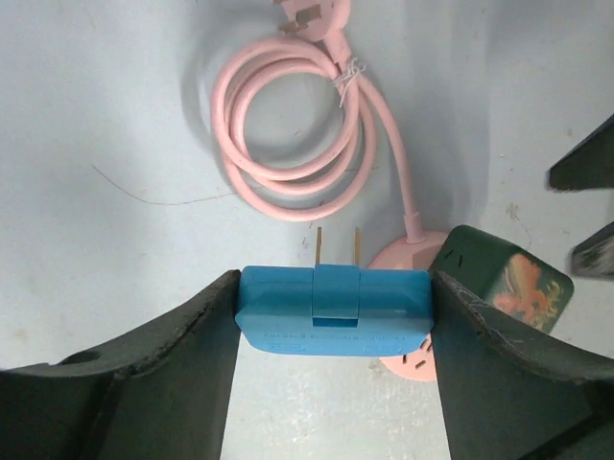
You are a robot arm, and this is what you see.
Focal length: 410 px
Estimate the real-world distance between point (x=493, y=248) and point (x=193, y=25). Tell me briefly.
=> approx 201 millimetres
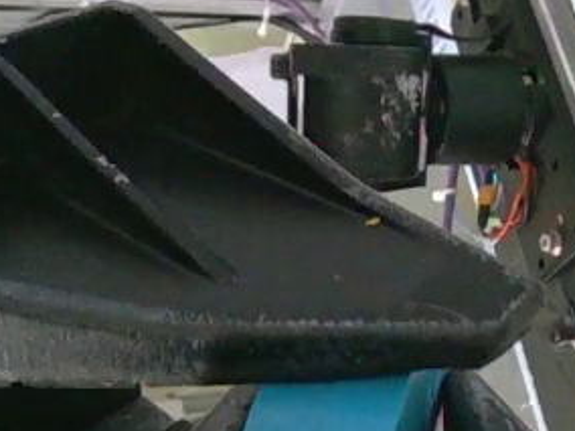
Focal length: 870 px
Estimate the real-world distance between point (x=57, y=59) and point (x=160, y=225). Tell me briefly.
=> approx 34 millimetres
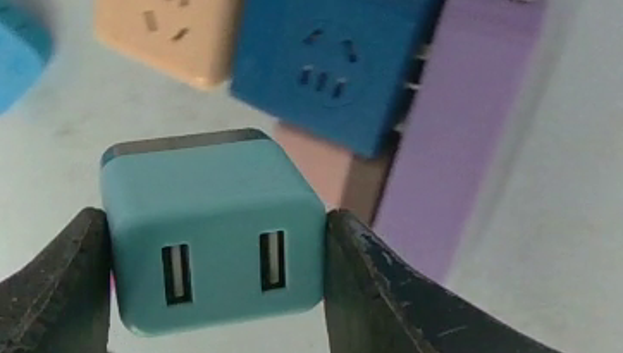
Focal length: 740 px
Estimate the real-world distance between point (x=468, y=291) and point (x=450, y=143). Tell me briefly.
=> approx 111 millimetres
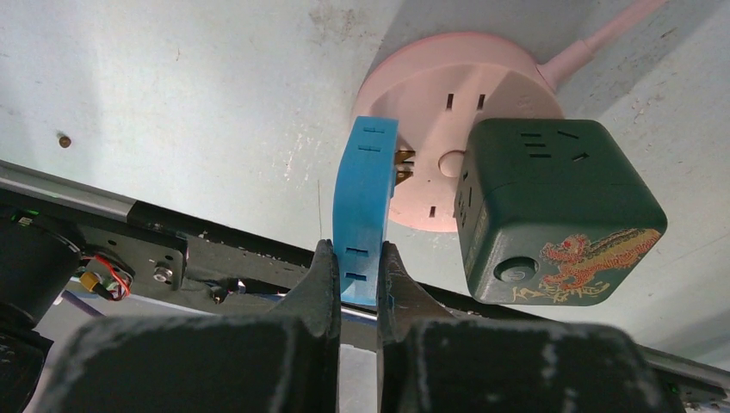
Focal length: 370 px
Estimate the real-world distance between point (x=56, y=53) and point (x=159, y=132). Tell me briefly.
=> approx 55 millimetres
